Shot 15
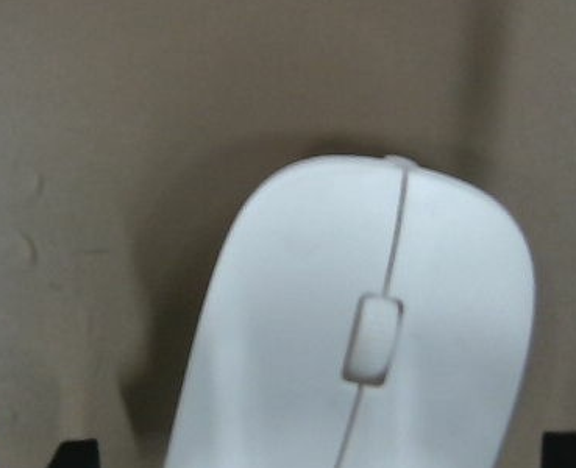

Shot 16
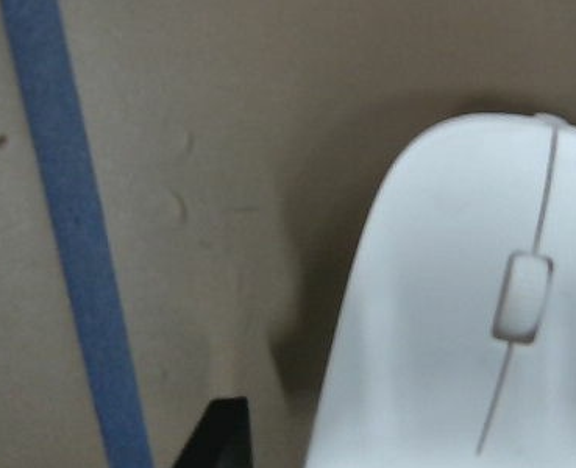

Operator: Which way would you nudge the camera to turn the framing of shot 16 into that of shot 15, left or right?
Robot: Right.
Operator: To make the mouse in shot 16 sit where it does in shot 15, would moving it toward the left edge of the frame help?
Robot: Yes.
